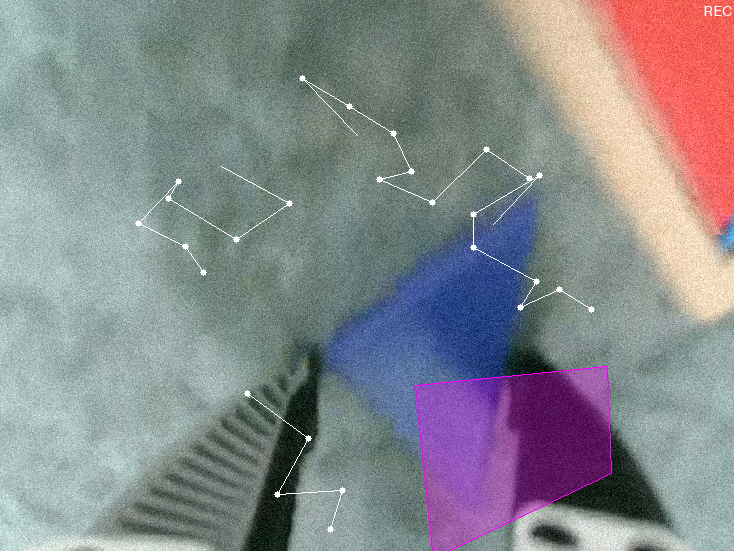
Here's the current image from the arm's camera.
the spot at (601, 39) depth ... 8 cm
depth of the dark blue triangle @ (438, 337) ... 11 cm
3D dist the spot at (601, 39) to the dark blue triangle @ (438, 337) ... 5 cm
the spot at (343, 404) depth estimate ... 12 cm
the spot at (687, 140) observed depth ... 8 cm
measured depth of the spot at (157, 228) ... 10 cm
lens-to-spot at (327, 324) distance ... 11 cm
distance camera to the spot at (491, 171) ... 9 cm
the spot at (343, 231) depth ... 10 cm
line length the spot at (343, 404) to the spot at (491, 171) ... 5 cm
